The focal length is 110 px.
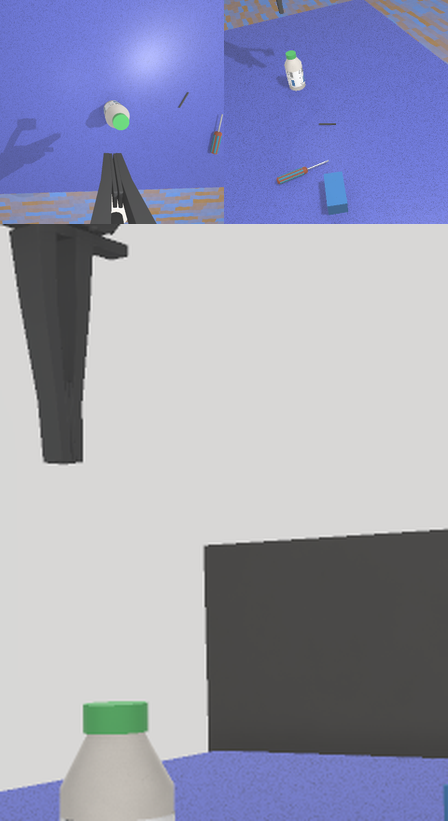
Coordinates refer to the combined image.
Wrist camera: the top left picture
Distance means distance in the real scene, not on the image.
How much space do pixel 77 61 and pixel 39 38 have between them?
104mm

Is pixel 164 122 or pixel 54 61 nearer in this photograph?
pixel 54 61

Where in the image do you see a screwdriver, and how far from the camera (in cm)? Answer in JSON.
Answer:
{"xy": [216, 140], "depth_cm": 37.3}

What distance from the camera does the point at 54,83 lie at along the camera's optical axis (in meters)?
0.289

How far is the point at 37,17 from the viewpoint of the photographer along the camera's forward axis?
0.825 feet

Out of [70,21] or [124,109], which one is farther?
[70,21]

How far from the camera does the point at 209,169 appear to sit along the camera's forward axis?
16.37 inches

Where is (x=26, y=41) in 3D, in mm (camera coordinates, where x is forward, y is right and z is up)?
(259, -214, 174)

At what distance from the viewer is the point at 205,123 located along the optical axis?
37.4 centimetres

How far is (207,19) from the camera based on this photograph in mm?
306

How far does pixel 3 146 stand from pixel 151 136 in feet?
1.478

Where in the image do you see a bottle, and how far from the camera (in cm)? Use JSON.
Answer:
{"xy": [118, 117], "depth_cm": 20.3}

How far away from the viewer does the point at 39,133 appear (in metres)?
0.313

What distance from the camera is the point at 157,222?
158.2 centimetres

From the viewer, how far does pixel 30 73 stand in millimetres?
275

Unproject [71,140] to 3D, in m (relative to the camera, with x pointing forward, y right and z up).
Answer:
(0.330, -0.126, -0.086)

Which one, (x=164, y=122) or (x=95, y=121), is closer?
(x=95, y=121)

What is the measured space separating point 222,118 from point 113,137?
12.70 inches

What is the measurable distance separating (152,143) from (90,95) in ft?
0.802
